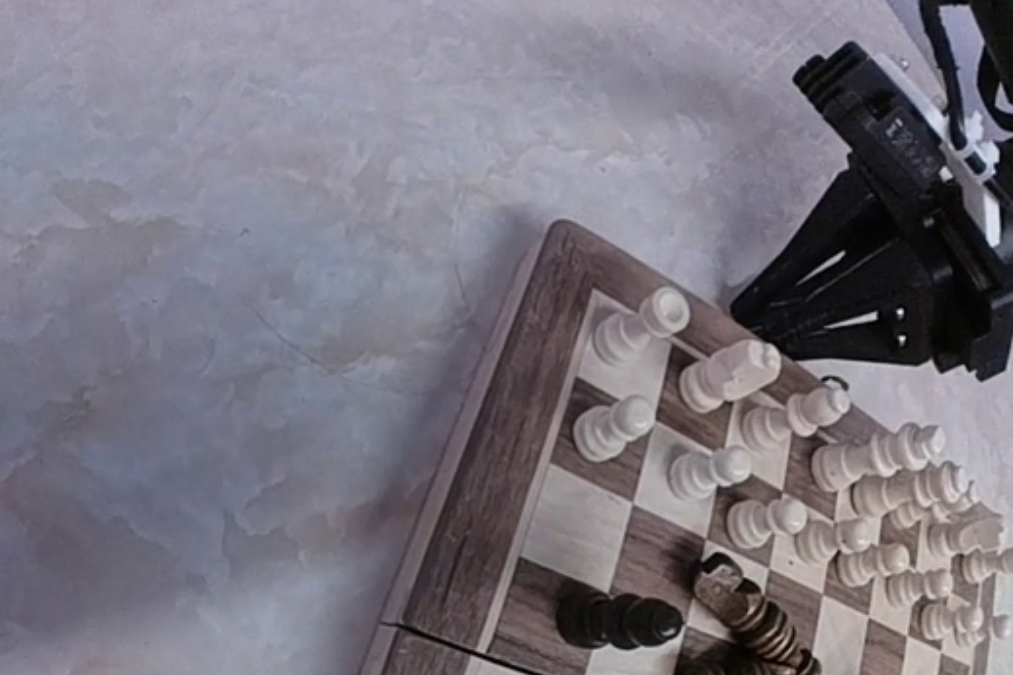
How much is the width of the dark pawn at pixel (629, 621)? Tell me briefly.
About 0.6in, judging by the image.
Could you tell me how far apart the dark pawn at pixel (629, 621) and the board at pixel (524, 523) really are? Tell me briefly.
Best guess: 1.6in.
What's the camera's distance to the dark pawn at pixel (629, 621)? Tell me briefly.
The dark pawn at pixel (629, 621) sits about 7.0in away.
